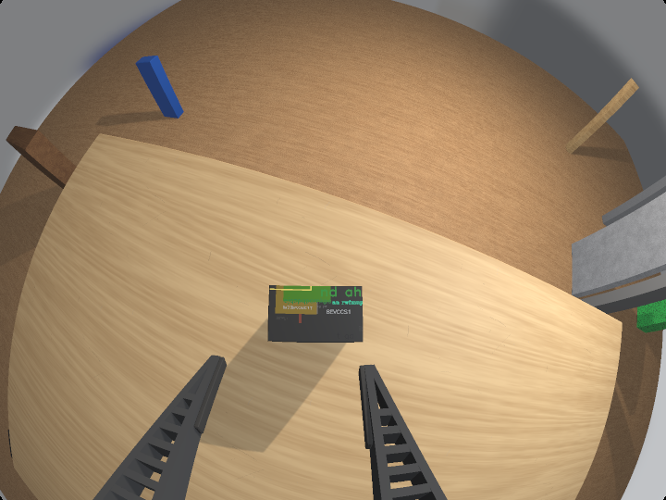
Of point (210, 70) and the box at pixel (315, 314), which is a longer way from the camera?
Point (210, 70).
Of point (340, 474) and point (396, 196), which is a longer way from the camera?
Point (396, 196).
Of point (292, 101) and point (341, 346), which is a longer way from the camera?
Point (292, 101).
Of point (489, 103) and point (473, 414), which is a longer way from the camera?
Point (489, 103).
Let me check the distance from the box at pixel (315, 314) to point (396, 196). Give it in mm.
1262mm.
